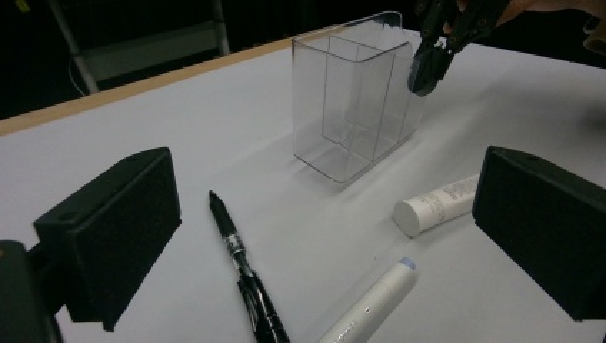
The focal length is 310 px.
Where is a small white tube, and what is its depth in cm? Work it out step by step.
Location: (423, 210)
Edges: (434, 191), (444, 220)
Apparent size = √((444 − 434)² + (220 − 191)²) = 31 px
Physical size ≈ 2.2 cm
Depth = focal length × physical size / apparent size = 310 × 2.2 / 31 = 22.0 cm
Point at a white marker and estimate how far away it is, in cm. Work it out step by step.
Location: (356, 325)
Edges: (361, 297), (383, 319)
Apparent size = √((383 − 361)² + (319 − 297)²) = 31 px
Physical size ≈ 1.8 cm
Depth = focal length × physical size / apparent size = 310 × 1.8 / 31 = 18.0 cm
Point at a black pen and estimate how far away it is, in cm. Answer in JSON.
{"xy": [267, 329], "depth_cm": 17.0}
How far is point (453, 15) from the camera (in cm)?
25.5
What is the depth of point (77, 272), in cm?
5.5
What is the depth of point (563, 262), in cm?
6.6
